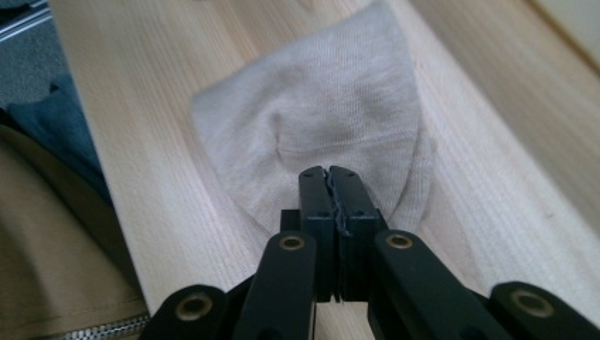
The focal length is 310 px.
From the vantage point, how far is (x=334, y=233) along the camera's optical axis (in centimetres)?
6.6

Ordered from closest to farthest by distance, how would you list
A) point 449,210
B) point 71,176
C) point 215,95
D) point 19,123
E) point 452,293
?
point 452,293 → point 449,210 → point 215,95 → point 71,176 → point 19,123

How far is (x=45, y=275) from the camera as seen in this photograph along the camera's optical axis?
148mm

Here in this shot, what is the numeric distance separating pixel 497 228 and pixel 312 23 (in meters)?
0.125

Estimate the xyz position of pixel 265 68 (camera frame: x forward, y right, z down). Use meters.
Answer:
(0.137, -0.015, -0.045)

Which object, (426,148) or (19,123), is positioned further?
(19,123)

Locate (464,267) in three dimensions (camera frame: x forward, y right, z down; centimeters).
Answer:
(11.9, 6.4, 3.8)

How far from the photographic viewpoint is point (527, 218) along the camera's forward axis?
12.1 cm

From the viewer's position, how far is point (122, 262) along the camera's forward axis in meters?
0.162

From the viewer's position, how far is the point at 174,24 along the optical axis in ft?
0.530

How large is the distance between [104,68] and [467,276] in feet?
0.642

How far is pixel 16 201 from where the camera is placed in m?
0.156

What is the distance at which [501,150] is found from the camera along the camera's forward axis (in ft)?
0.421

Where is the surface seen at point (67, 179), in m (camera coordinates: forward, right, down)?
(0.205, -0.156, 0.006)

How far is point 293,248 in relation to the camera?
0.058 m

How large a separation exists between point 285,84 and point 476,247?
0.101 metres

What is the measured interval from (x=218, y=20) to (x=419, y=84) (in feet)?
0.348

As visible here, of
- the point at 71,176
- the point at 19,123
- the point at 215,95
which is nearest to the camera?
the point at 215,95

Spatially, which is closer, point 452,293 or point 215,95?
point 452,293

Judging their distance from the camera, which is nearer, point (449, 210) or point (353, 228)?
point (353, 228)

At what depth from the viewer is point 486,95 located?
0.135 metres

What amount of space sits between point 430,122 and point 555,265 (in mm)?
72

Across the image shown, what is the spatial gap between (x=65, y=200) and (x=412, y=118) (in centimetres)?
19.6
